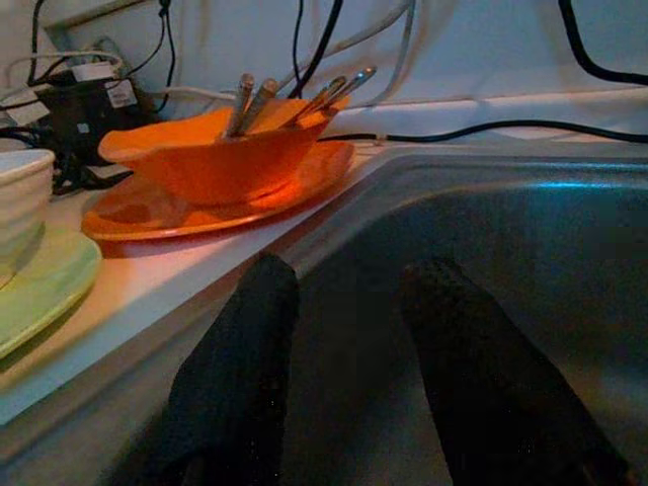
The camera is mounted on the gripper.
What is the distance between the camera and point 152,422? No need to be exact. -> Roughly 6 in
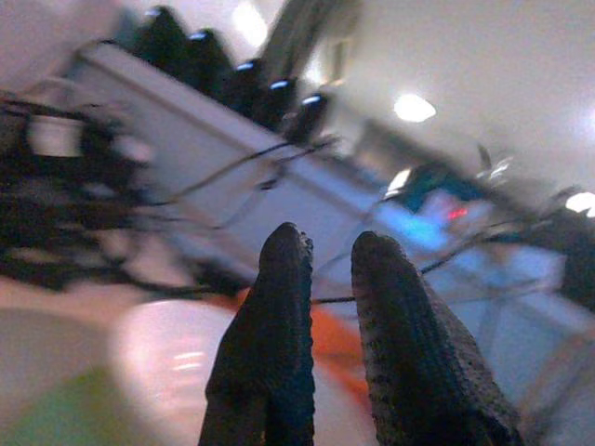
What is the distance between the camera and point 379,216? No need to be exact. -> Roughly 23 in
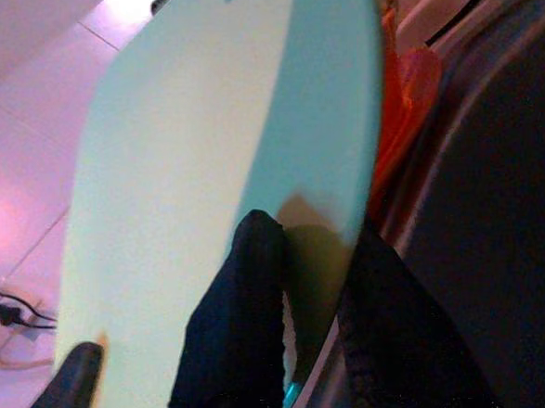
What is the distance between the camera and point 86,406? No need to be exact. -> Roughly 7 in
